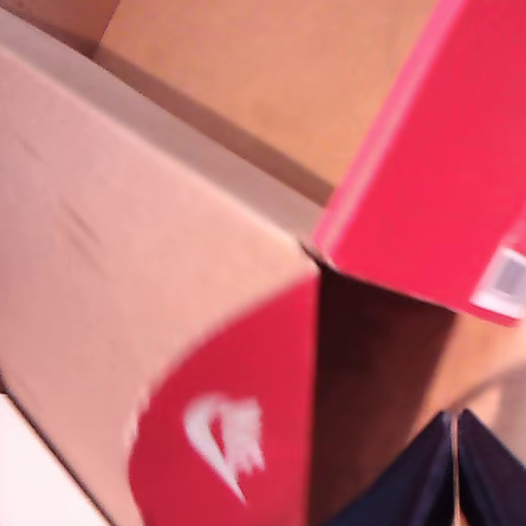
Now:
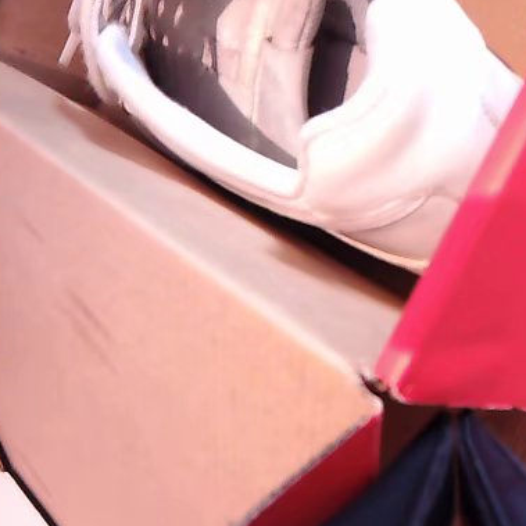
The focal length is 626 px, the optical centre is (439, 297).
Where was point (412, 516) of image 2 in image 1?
on the gripper
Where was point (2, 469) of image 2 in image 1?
out of view
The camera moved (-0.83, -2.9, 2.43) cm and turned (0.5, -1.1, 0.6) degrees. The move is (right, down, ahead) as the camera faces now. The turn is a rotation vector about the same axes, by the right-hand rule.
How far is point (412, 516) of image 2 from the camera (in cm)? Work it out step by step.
Same point in image 1: it moves with the camera, so can't triangulate
Depth ~ 8.8 cm
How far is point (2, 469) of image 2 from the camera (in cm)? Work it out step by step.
Same point in image 1: out of view, so can't triangulate
Depth ~ 30.9 cm
